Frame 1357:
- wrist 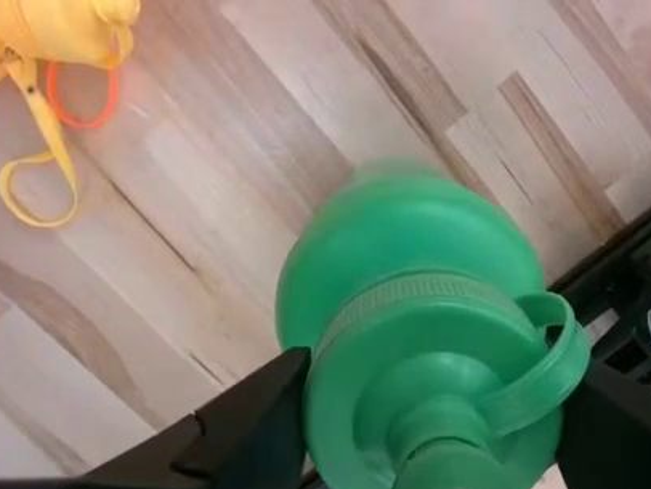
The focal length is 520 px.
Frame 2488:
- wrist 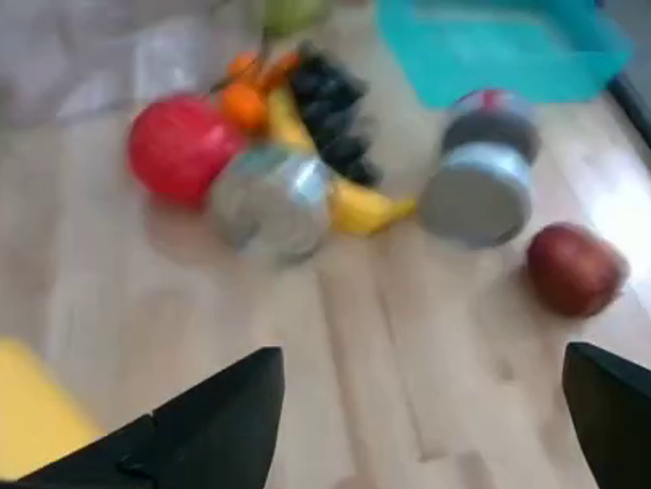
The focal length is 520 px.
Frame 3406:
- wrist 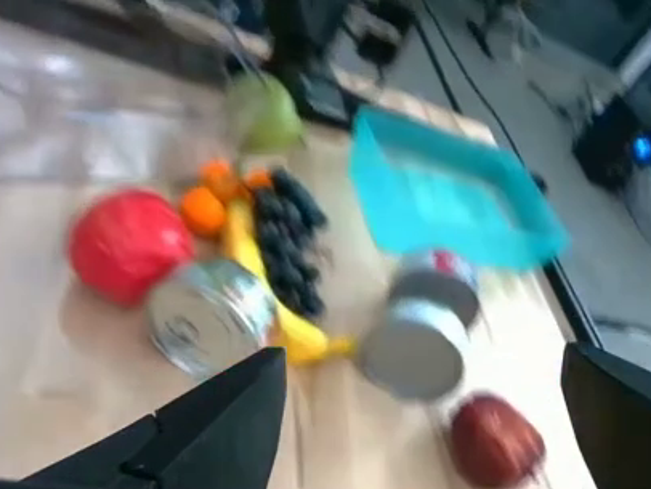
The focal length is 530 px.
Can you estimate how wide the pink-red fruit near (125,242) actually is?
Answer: about 7.7 centimetres
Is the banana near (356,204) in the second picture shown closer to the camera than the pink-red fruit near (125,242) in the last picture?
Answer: no
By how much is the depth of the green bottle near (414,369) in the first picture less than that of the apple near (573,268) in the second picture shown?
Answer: 29.4 centimetres
